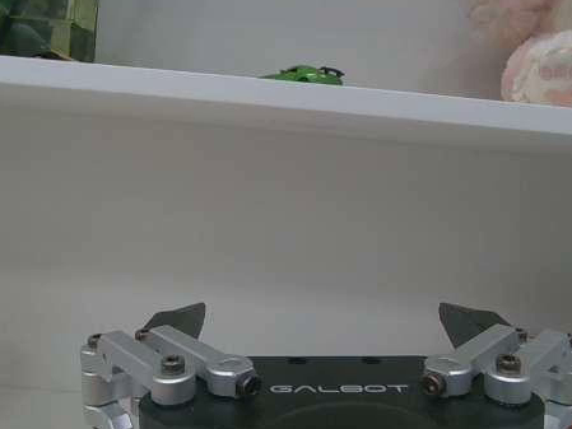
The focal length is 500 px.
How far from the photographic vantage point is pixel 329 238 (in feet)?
1.90

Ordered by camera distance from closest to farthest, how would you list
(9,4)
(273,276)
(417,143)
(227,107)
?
1. (227,107)
2. (9,4)
3. (417,143)
4. (273,276)

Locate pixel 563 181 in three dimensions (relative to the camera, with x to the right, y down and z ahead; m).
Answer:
(0.319, -0.038, 0.568)

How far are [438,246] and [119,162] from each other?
1.240 ft

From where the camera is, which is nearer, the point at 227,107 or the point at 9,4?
the point at 227,107

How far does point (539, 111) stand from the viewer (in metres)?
0.33

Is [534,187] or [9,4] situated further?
[534,187]

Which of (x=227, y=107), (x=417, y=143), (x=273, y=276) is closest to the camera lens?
(x=227, y=107)

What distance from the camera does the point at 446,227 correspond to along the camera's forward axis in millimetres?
576

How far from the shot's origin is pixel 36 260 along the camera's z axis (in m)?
0.59

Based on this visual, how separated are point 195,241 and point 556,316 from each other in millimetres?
431

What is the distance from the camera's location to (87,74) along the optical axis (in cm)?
33.1

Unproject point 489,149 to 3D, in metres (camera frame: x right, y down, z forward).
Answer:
(0.216, -0.069, 0.528)

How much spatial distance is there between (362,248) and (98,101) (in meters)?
0.33

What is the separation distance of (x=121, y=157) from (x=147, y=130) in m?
0.04

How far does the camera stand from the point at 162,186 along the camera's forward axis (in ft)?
1.89

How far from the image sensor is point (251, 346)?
0.59 meters

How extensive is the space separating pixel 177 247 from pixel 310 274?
0.510 ft

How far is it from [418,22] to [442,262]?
0.28 m

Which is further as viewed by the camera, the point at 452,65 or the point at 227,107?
the point at 452,65

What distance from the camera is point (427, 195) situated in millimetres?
572

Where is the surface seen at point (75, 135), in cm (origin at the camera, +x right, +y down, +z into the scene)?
(-23.8, -9.0, 57.1)

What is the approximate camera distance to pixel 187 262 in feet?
1.92
